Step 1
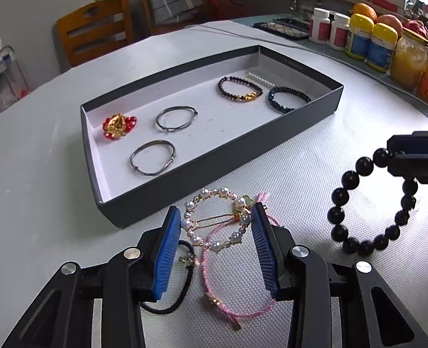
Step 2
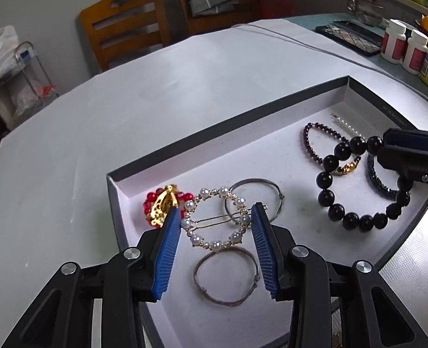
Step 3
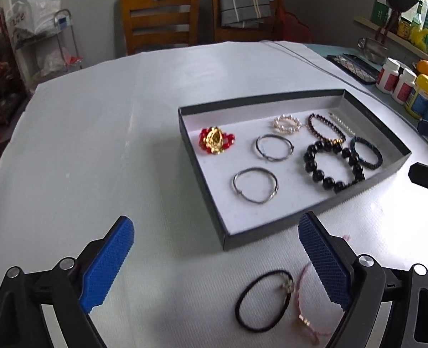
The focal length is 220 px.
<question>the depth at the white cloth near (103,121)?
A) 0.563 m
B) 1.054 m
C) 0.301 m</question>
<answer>C)</answer>
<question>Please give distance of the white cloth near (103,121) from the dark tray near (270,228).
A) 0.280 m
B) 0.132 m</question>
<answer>A)</answer>
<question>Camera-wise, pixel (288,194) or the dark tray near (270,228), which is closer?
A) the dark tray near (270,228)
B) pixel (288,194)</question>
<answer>A)</answer>
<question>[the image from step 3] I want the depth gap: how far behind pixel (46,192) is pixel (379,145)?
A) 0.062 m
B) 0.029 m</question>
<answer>A)</answer>
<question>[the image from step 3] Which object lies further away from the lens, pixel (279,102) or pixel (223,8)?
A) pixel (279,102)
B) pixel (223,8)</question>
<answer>B)</answer>
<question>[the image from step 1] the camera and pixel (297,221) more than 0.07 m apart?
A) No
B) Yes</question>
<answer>B)</answer>
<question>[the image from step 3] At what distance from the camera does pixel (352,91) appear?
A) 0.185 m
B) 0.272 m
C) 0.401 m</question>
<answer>C)</answer>
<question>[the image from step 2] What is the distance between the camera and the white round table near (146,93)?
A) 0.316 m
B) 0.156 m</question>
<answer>A)</answer>
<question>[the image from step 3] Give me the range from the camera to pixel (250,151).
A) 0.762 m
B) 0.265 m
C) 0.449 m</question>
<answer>B)</answer>
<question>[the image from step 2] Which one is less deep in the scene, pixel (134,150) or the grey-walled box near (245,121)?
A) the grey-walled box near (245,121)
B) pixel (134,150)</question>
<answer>A)</answer>
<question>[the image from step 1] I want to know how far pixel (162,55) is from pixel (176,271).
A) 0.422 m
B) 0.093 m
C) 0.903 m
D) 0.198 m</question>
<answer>A)</answer>
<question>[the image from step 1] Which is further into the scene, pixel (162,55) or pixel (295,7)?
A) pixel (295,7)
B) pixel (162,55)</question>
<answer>A)</answer>
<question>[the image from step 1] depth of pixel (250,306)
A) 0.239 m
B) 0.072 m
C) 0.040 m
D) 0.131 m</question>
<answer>D)</answer>
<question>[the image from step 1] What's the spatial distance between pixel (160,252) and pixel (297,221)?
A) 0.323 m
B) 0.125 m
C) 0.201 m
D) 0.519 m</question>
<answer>B)</answer>
